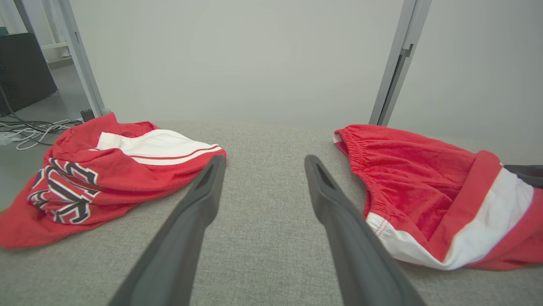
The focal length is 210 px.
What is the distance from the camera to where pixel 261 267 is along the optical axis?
17.4 cm

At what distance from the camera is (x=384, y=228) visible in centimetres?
16.8

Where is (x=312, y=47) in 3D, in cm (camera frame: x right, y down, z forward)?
(12.2, -29.2, 59.5)

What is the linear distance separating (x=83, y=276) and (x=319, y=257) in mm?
201

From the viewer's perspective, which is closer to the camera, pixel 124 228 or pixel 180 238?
pixel 180 238

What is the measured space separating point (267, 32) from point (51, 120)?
56.39 inches

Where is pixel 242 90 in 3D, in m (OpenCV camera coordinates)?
(-0.092, -0.193, 0.685)

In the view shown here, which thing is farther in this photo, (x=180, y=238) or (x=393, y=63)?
(x=393, y=63)

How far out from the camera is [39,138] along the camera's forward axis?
40.92 inches

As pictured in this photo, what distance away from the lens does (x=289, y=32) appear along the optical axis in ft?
1.907

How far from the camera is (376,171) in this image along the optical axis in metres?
0.258

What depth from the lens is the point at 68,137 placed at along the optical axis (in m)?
0.233

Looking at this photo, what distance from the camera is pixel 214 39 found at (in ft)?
2.007

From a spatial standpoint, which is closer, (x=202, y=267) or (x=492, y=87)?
(x=202, y=267)

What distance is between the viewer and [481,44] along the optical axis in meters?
0.537

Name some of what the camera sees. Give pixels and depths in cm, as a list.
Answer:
- lettered garment (102,178): 19.8 cm
- shorts (424,191): 21.1 cm

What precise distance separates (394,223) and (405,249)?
0.022 m

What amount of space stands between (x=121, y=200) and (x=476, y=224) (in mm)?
328
